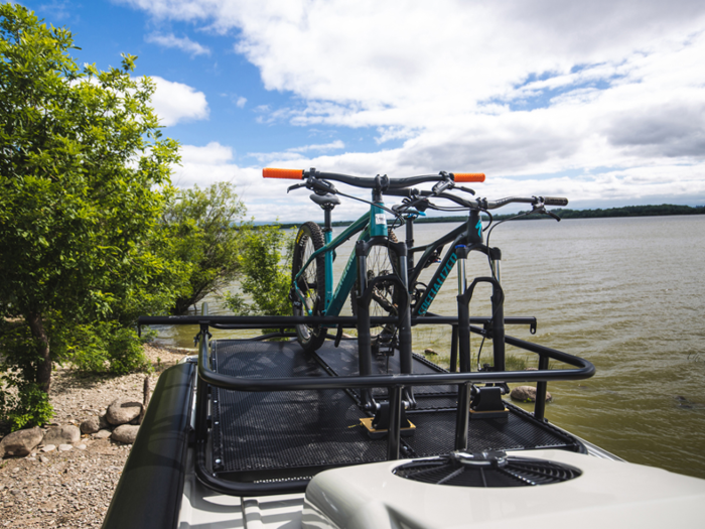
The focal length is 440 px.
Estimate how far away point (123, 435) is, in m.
5.74
